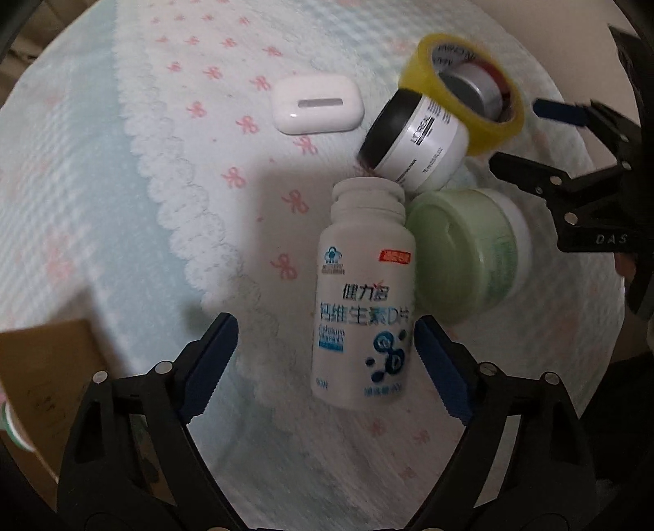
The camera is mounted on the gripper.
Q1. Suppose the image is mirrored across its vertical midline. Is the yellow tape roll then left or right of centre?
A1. left

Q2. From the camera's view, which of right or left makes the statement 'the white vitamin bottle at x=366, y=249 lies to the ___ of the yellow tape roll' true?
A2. left

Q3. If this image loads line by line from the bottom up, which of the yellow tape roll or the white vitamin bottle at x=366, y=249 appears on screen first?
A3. the white vitamin bottle

